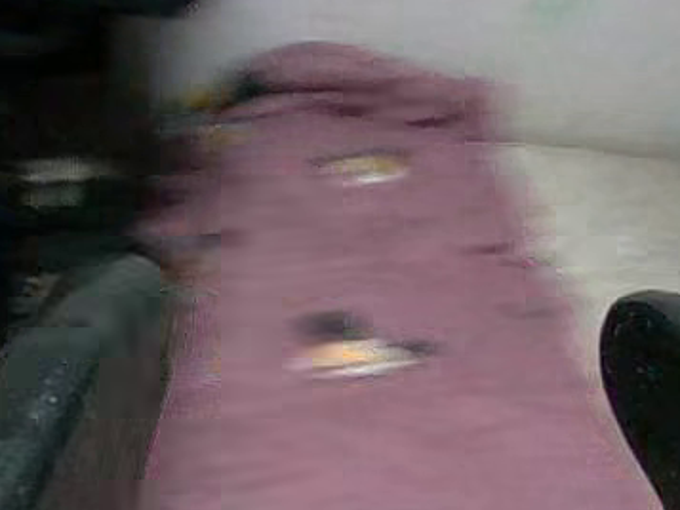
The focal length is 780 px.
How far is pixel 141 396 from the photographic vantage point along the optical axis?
8.8cm

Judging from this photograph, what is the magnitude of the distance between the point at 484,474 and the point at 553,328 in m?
0.276

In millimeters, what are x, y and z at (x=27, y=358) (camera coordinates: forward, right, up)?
(71, -29, -10)

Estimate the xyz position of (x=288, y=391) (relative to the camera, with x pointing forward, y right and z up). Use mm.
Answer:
(729, -49, -129)

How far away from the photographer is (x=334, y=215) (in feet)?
3.380

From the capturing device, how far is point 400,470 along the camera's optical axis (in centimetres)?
65.0

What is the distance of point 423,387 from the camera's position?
0.753m

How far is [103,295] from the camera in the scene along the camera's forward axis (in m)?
0.085

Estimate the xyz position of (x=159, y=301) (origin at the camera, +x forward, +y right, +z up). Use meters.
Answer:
(0.095, -0.022, -0.006)

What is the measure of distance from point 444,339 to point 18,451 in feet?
2.563

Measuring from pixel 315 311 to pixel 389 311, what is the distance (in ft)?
0.273

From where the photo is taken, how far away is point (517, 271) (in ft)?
3.182

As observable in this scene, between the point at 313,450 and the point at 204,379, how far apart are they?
143 millimetres

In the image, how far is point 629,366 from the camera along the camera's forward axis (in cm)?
9.7

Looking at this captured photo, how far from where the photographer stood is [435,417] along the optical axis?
71.3cm

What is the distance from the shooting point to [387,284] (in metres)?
0.909

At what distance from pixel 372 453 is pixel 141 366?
1.974 feet

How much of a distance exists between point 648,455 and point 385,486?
1.853ft
